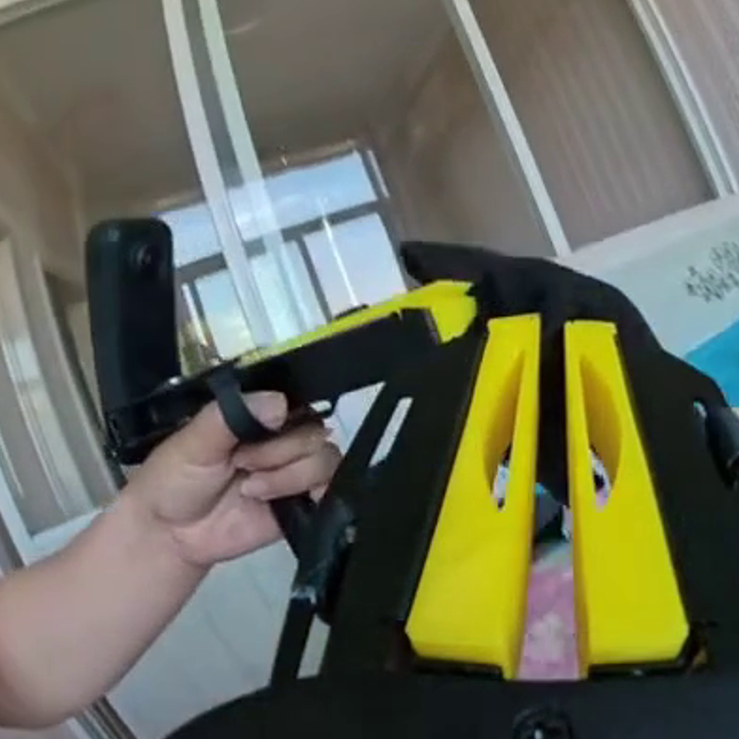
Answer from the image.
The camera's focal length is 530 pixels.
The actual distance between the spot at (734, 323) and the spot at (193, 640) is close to 2.30 metres.
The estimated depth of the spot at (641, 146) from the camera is 2.06 metres.
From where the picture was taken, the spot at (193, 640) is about 1.60 metres away.
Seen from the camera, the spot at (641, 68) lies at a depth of 2.05 metres.
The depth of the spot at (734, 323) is 1.78 metres.
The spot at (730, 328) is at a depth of 1.74 metres.
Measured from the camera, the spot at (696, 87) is 1.96 metres away.
